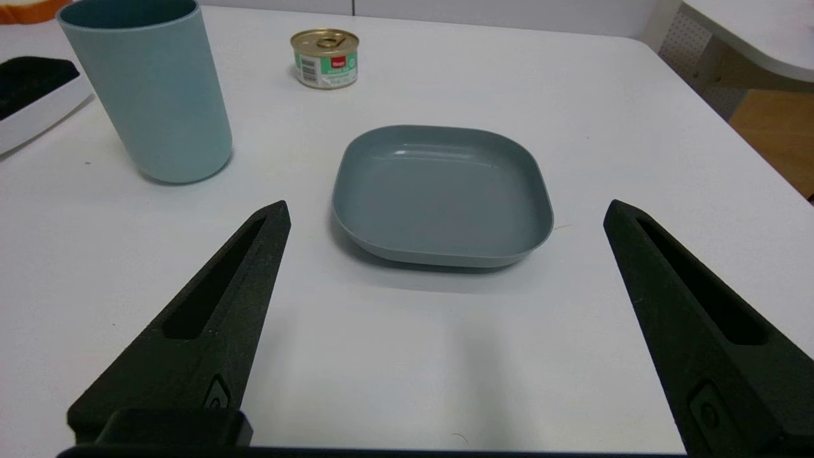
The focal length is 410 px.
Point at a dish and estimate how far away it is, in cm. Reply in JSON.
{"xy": [444, 198], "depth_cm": 29.4}
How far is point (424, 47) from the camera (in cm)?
50.6
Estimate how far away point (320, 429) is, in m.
0.18
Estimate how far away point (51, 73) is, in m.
0.33
